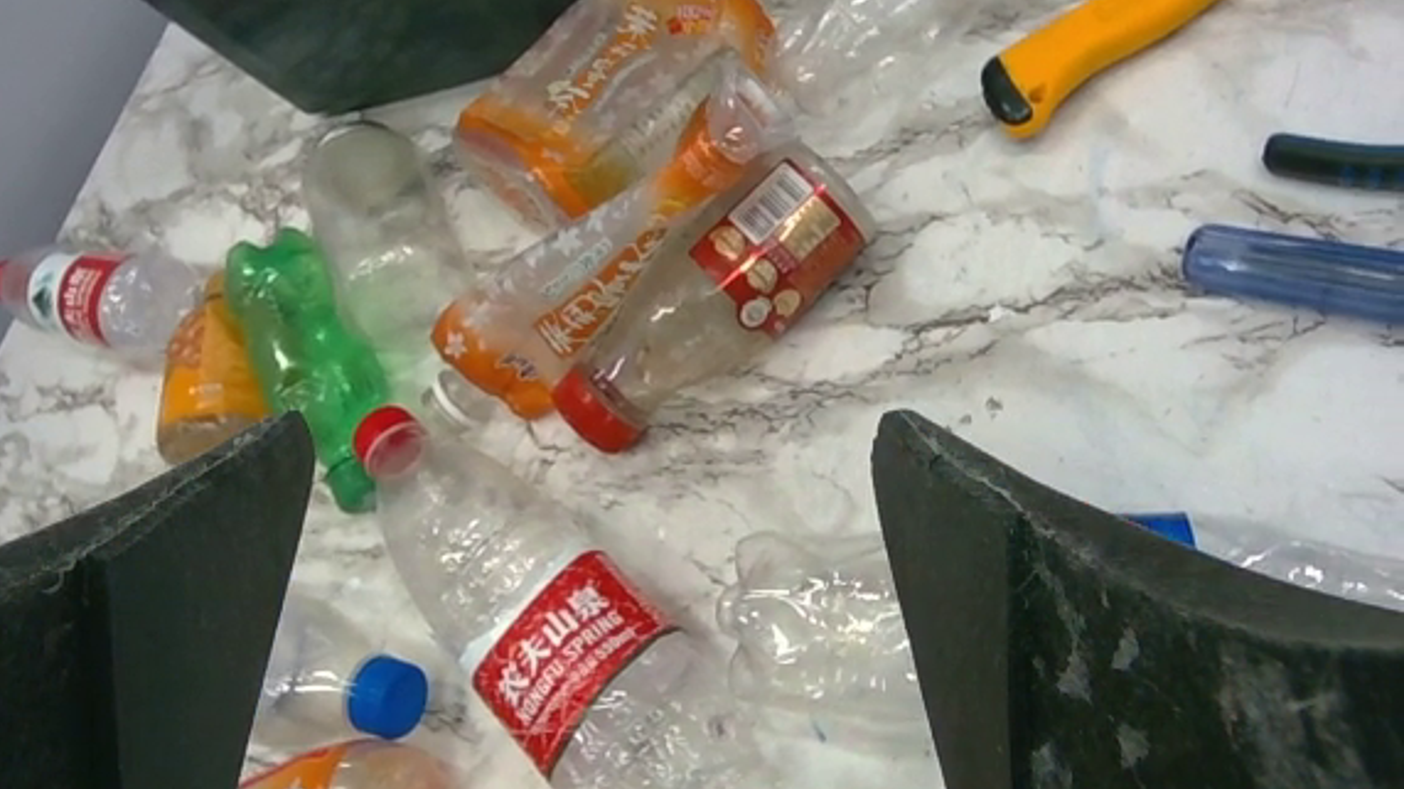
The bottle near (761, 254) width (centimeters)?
5.6 cm wide.
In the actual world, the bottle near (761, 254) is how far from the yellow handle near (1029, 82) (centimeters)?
approx 12.8 cm
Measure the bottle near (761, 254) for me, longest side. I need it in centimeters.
That's around 14.6 cm.
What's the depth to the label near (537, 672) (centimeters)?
It's about 33.9 cm away.
